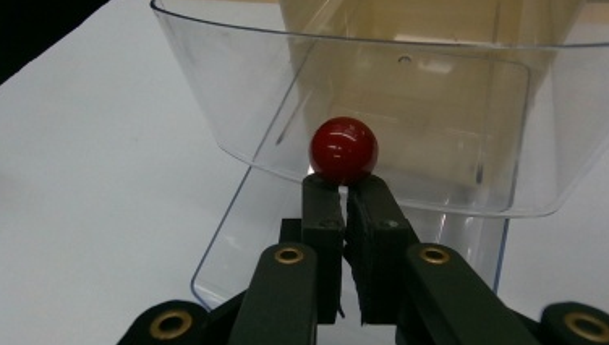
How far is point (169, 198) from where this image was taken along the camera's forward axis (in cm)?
27.2

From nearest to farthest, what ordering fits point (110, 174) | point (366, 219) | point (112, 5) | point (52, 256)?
point (366, 219), point (52, 256), point (110, 174), point (112, 5)

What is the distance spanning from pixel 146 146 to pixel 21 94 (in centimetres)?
21.4

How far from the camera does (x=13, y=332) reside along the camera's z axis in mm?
224

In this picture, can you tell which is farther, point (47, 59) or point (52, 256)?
point (47, 59)

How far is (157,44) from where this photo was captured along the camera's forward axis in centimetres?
42.6

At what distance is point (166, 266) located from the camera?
0.235 metres

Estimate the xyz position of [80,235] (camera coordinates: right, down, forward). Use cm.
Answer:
(-16.7, 4.7, 26.4)

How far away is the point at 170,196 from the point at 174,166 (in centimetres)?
3.2

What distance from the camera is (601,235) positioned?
0.199 meters

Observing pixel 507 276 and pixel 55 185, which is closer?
pixel 507 276

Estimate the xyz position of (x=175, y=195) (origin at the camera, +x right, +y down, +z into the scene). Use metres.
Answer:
(-0.099, 0.018, 0.272)

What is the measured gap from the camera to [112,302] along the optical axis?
0.740ft

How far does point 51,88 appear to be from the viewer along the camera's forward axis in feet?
1.328

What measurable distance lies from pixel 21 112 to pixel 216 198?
10.98 inches

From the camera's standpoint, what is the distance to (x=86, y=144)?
329 millimetres

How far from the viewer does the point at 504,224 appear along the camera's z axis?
0.700 ft

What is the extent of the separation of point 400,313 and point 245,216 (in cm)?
18.5

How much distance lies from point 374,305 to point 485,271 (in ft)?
0.495

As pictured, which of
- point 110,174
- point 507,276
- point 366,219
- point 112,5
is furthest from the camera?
point 112,5

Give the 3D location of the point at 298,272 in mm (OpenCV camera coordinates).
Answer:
(-1, 19, 65)

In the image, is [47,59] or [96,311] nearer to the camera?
[96,311]
